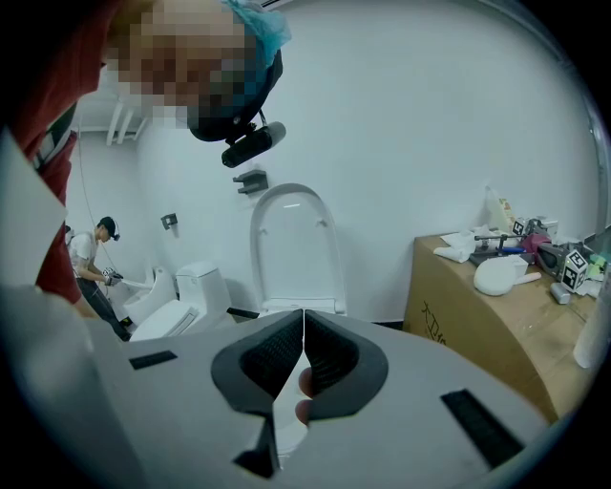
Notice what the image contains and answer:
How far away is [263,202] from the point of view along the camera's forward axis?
1.893 ft

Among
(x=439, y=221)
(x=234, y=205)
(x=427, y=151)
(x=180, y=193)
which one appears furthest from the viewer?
(x=180, y=193)

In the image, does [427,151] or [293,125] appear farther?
[293,125]

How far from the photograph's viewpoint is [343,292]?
51.0 centimetres

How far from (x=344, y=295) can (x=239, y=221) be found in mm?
760

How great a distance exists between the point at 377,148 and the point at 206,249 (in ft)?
4.475

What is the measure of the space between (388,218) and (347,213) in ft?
0.638

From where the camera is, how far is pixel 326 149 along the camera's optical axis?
0.606 meters

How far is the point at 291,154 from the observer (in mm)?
657

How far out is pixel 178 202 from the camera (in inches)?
40.25

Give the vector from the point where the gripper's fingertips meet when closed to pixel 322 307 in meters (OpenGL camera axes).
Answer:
(0.068, -0.215, -0.440)

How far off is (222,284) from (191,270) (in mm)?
232

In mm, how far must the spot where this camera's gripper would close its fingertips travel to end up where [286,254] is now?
497

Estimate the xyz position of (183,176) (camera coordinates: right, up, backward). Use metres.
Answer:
(-1.015, 0.531, -0.913)

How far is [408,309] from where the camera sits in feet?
2.229

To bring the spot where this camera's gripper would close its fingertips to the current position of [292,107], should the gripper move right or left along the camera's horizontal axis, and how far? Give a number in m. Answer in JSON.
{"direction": "left", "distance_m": 0.066}

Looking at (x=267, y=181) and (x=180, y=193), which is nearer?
(x=267, y=181)

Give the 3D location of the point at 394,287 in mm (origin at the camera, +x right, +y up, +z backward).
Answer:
(497, -268, -720)

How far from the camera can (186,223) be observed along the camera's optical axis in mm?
1057

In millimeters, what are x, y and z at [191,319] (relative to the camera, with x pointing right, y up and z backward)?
(-740, -506, -706)

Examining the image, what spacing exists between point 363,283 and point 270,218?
60.5cm

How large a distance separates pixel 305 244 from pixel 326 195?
274mm

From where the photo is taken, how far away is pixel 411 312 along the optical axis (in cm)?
60.5

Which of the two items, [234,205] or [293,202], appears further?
[234,205]

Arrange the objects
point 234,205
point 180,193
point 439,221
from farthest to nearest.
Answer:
point 180,193 → point 234,205 → point 439,221

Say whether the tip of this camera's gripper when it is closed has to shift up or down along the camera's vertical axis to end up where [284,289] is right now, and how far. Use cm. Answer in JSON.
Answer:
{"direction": "down", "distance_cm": 16.7}

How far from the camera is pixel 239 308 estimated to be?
119.0 cm
